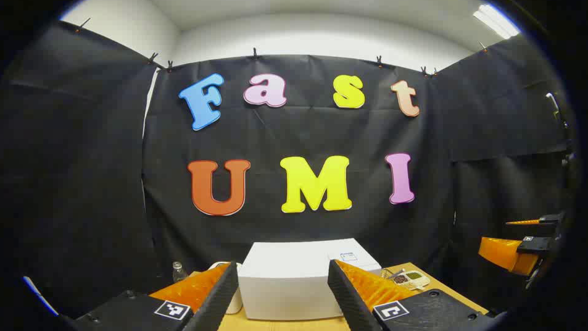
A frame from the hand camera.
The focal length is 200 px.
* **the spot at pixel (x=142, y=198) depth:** 72.2 centimetres
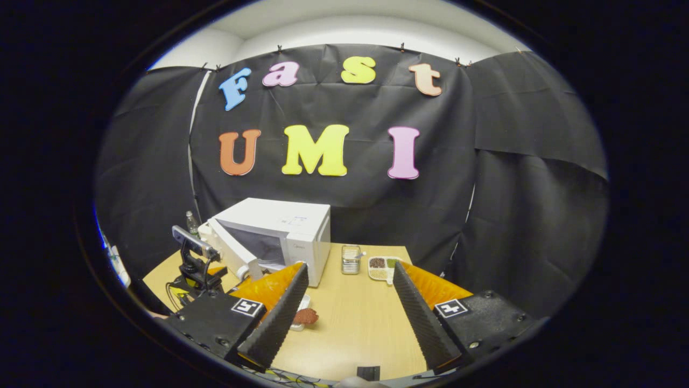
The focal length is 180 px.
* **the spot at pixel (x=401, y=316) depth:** 39.8 centimetres
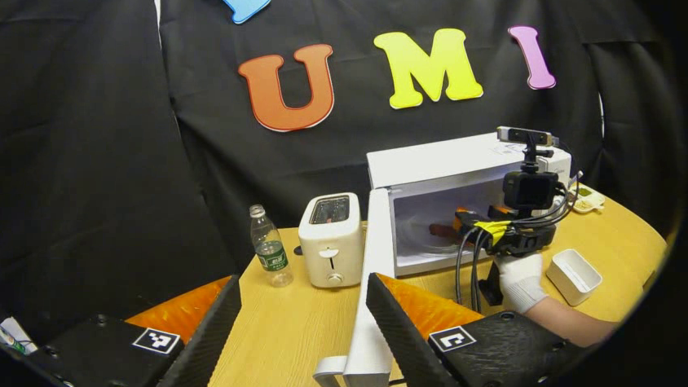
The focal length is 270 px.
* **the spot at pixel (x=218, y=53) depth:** 64.4 centimetres
